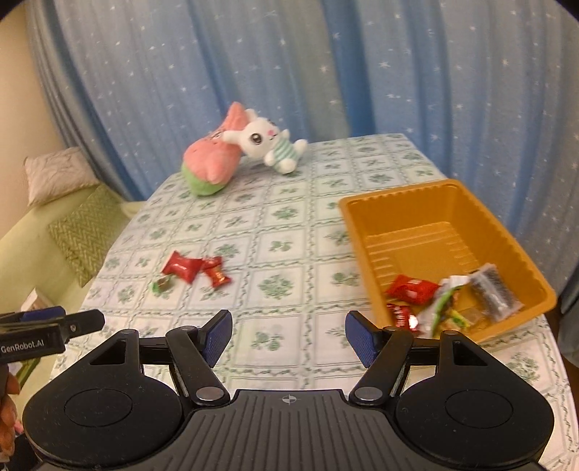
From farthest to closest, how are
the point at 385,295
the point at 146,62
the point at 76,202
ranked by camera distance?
the point at 76,202
the point at 146,62
the point at 385,295

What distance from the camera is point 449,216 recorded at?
397 millimetres

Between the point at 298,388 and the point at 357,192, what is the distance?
38.5 cm

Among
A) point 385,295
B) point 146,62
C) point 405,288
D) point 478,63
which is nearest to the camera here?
point 405,288

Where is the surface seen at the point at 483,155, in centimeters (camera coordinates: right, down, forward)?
(64.6, -31.7, 68.7)

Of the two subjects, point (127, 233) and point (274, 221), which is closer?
point (274, 221)

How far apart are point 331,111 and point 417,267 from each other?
57.0 centimetres

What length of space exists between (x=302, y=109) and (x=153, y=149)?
2.473 ft

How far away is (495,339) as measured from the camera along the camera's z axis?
0.241m

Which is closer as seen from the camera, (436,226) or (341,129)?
(436,226)

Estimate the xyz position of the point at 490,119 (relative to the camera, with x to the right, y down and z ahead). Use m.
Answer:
(0.629, -0.408, 0.592)

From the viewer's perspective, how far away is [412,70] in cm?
60.2

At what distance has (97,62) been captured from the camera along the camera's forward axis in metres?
0.825

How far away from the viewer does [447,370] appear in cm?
6.1

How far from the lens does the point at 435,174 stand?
1.676ft

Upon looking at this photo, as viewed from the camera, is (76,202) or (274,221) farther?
(76,202)

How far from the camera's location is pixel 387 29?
54.0 centimetres

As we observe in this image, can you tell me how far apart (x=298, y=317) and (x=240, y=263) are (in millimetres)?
156

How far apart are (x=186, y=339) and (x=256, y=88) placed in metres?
0.916

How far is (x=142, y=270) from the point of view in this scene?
1.639ft

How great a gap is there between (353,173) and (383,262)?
28.3 centimetres

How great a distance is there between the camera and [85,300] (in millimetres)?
465

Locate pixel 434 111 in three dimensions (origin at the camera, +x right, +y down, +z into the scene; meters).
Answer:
(0.469, -0.447, 0.699)
